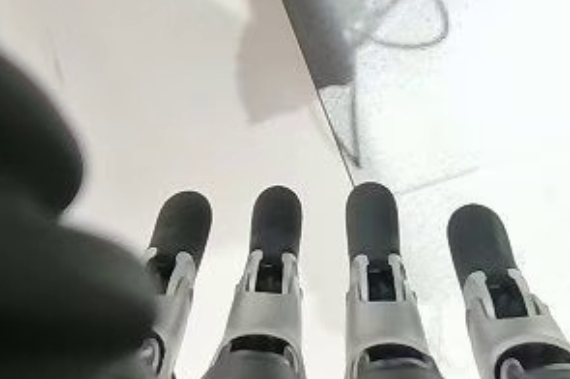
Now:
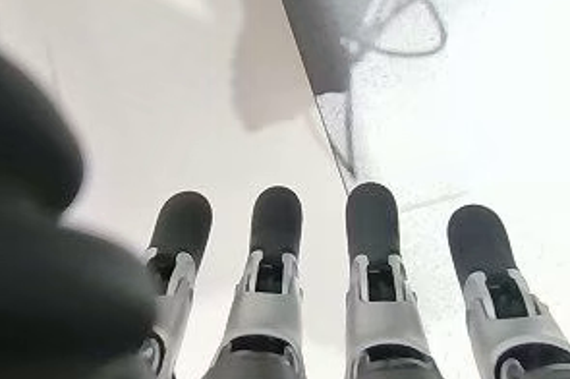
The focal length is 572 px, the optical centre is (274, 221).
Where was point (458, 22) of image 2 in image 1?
[456, 3]
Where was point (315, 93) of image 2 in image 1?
[317, 85]
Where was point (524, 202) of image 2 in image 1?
[524, 179]
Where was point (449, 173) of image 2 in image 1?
[450, 152]
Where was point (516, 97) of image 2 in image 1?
[514, 74]
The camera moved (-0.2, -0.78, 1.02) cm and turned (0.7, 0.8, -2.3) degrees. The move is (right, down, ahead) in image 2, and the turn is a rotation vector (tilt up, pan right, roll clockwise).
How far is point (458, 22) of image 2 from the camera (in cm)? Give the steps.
Match in image 1: (456, 3)
Lens distortion: small
With the camera's turn undone = (456, 3) rotated by (-0.7, -0.8, 2.3) degrees = (455, 19)
Shift in x = 455 - 458 = -3 px, too small to triangulate
Estimated depth ~ 55.5 cm
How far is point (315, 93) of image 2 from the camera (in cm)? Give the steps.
Match in image 1: (317, 85)
Lens distortion: small
With the camera's turn undone = (317, 85) rotated by (-0.7, -0.8, 2.3) degrees = (314, 94)
Shift in x = 314 - 315 = -1 px, too small to triangulate
Estimated depth ~ 59.7 cm
